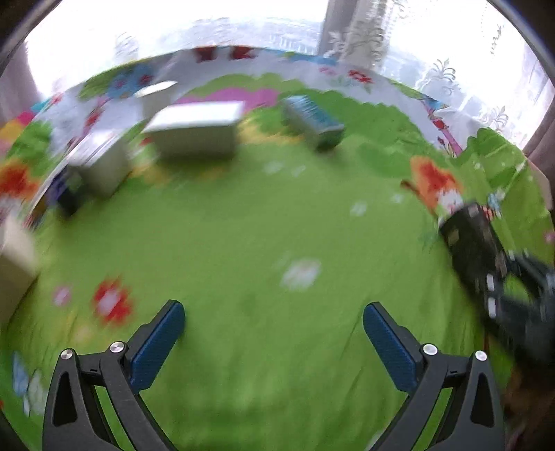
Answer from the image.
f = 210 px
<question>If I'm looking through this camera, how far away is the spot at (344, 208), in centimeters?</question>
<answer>It's about 16.1 centimeters away.</answer>
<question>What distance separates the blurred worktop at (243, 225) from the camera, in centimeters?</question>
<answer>It's roughly 14.5 centimeters from the lens.</answer>
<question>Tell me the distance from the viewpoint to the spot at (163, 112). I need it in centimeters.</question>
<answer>The spot at (163, 112) sits about 15.9 centimeters away.</answer>
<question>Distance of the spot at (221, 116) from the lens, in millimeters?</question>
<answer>I'd estimate 155 millimeters.</answer>
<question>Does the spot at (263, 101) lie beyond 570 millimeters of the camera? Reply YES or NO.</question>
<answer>NO.</answer>
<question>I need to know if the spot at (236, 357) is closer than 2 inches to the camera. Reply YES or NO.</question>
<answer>NO.</answer>
